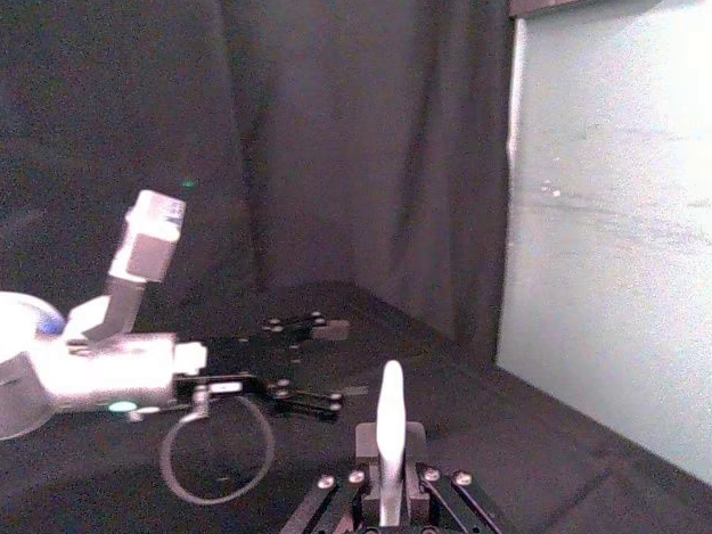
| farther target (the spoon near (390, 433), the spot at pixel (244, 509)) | The spot at pixel (244, 509) |
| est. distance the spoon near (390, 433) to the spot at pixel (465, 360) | 480 millimeters |
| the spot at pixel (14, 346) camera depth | 304 millimeters |
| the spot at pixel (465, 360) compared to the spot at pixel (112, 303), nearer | The spot at pixel (112, 303) |
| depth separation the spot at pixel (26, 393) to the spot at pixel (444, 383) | 236 millimeters |
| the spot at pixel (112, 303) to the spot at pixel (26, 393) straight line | 97 millimeters |
